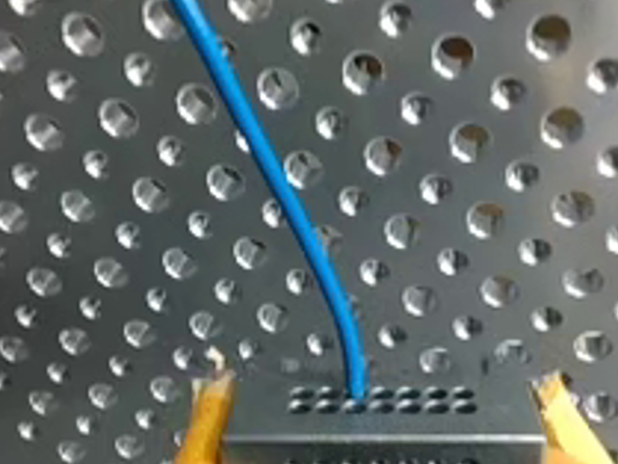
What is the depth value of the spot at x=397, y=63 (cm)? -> 19.4 centimeters
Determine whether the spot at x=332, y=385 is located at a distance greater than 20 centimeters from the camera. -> nope
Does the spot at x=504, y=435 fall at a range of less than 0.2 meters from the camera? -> yep
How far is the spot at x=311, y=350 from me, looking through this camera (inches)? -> 9.4 inches
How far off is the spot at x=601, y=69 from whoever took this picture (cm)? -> 18.7 centimeters
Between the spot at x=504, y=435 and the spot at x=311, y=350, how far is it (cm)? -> 13.3 centimeters
